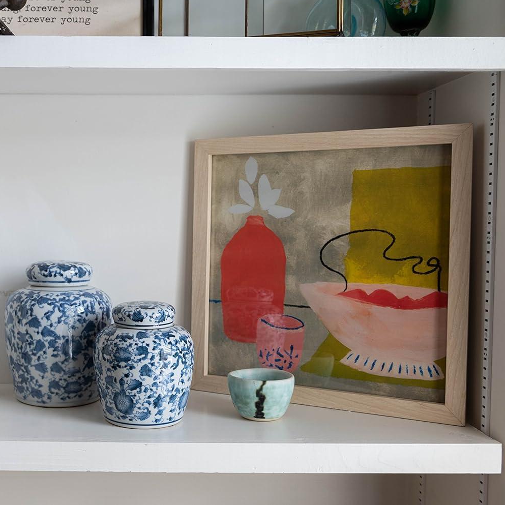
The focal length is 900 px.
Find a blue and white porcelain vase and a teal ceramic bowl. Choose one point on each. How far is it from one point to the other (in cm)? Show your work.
Blue and white porcelain vase: pixel (55, 334), depth ≈ 119.7 cm
Teal ceramic bowl: pixel (260, 392), depth ≈ 115.2 cm
Offset in the image plane ≈ 27.6 cm
Depth offset = 119.7 - 115.2 = 4.5 cm
Distance = √(offset in the image plane² + depth offset²) = √(27.6² + 4.5²) = 28.0 cm
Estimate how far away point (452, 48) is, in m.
1.086
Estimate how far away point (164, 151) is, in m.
1.342
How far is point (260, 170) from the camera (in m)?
1.283
